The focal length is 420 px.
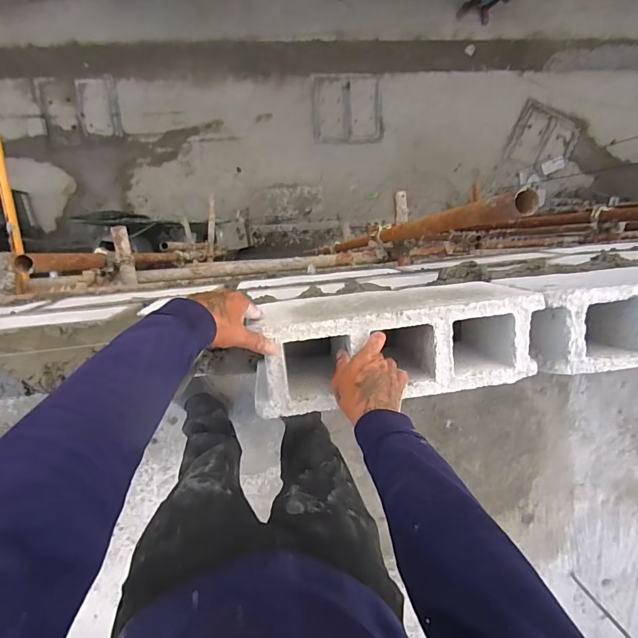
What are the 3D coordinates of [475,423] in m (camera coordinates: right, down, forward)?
(0.471, 0.316, 1.256)

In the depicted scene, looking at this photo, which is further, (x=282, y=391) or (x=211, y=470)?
(x=211, y=470)

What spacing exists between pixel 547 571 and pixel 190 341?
146.6cm

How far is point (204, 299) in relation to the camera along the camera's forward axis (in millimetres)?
451

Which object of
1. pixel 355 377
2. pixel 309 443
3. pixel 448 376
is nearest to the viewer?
pixel 355 377

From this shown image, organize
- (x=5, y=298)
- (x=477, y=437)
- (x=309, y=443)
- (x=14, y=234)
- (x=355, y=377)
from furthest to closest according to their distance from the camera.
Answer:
(x=14, y=234) → (x=477, y=437) → (x=5, y=298) → (x=309, y=443) → (x=355, y=377)

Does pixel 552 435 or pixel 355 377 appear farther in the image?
pixel 552 435

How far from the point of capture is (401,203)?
1500 mm

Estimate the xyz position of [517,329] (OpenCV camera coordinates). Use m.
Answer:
(0.266, 0.014, 0.559)

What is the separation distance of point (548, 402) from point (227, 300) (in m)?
1.158

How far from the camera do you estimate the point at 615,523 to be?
53.04 inches

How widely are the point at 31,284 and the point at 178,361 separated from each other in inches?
48.68

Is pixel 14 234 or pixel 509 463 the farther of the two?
pixel 14 234

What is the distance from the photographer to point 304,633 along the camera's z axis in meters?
0.269

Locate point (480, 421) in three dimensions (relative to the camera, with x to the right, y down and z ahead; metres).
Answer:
(0.487, 0.311, 1.258)

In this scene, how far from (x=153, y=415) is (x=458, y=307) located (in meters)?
0.385

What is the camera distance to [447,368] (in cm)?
55.6

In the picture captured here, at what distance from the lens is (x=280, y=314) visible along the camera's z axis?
0.582 meters

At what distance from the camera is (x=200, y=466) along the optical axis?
2.321ft

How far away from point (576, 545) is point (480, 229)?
170.6 centimetres

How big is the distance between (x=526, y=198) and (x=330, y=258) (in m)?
0.927

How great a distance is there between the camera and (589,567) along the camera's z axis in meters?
1.358

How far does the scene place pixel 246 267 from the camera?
1493 mm
